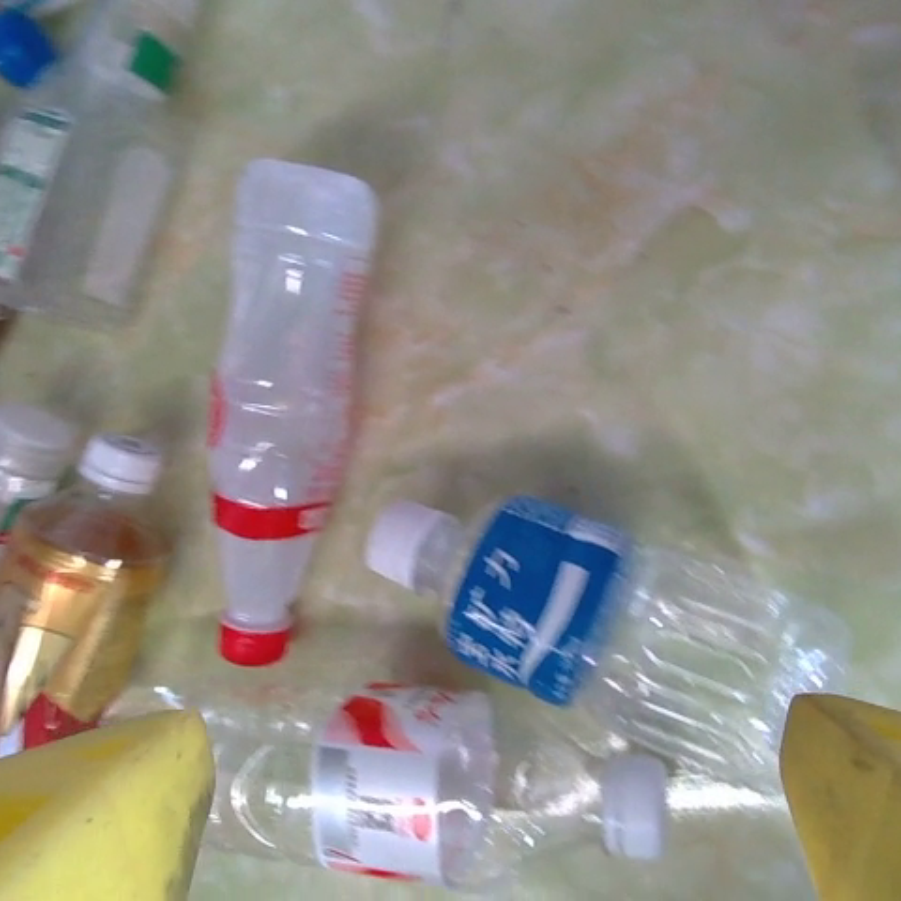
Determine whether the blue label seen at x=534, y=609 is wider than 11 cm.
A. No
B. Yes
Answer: A
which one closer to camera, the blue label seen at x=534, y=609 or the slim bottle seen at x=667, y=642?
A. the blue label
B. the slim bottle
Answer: A
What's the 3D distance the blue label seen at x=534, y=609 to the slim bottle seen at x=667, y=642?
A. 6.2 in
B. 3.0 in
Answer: B
